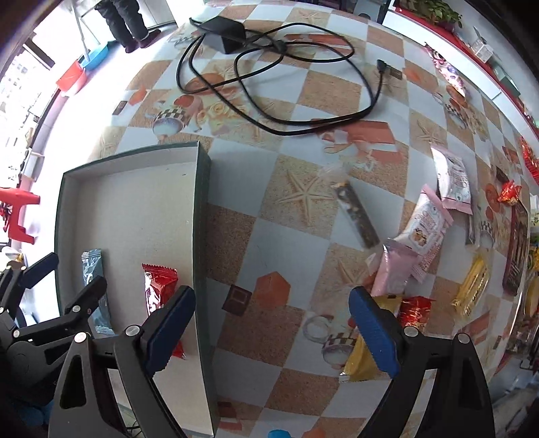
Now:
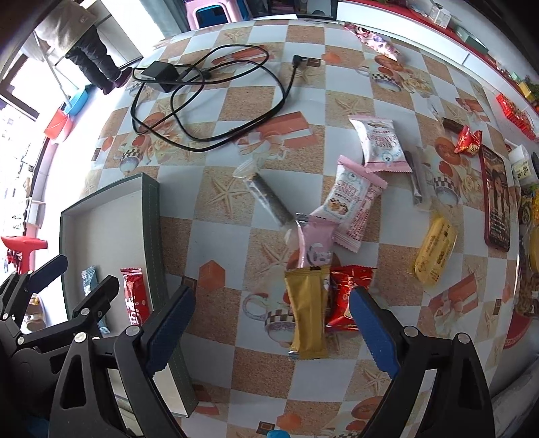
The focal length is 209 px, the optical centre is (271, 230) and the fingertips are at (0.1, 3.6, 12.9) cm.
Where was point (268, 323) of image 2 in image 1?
[326, 346]
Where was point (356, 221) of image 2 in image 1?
[428, 254]
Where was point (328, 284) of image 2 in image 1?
[397, 312]
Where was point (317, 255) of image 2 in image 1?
[395, 284]
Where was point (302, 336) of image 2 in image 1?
[354, 359]
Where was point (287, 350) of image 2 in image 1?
[338, 372]
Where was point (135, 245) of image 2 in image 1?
[164, 233]
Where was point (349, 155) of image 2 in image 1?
[428, 185]
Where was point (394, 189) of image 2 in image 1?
[455, 227]
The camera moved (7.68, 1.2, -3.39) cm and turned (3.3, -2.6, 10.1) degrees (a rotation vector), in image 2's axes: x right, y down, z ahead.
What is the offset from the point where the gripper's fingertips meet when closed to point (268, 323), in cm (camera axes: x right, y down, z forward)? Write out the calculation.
Same point in image 1: (326, 346)
Lens distortion: too large to triangulate
Estimated depth ~ 18.5 cm
Right of the camera ~ -0.3 cm
Down from the camera ~ 8.9 cm
From the fingertips = (right, down, depth) - fingertips = (-0.3, 8.9, 18.5) - (0.1, 3.6, 12.9) = (-0.4, 5.3, 5.6) cm
Is that point where the fingertips would close? no
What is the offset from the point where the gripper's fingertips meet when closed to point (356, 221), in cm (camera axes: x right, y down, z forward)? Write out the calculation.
Same point in image 1: (428, 254)
Lens distortion: too large to triangulate
Estimated depth ~ 18.8 cm
Right of the camera ~ 8.1 cm
Down from the camera ~ -0.8 cm
From the fingertips = (right, down, depth) - fingertips = (8.1, -0.8, 18.8) - (0.1, 3.6, 12.9) = (8.0, -4.4, 5.9) cm
Is that point where the fingertips would close? no
